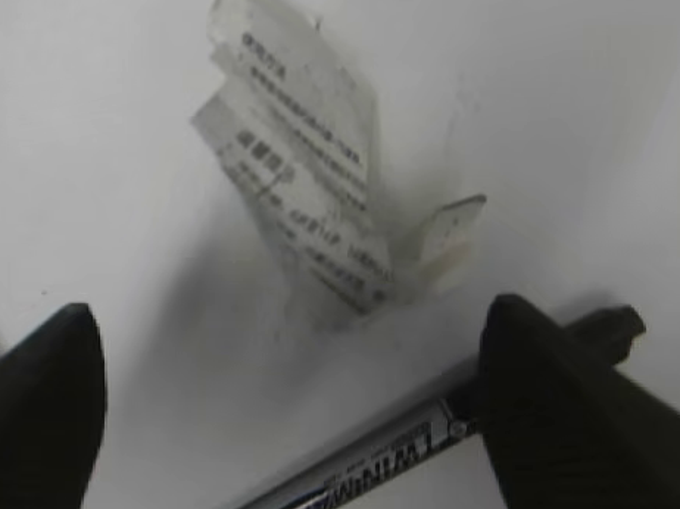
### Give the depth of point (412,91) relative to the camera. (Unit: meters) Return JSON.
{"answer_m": 0.161}

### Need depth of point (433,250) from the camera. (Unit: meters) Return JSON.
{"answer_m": 0.170}

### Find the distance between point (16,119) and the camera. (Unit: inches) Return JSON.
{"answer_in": 6.0}

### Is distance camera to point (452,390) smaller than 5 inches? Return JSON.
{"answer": false}

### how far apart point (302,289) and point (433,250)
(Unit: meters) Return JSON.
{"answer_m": 0.032}

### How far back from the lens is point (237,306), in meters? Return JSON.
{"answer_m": 0.168}

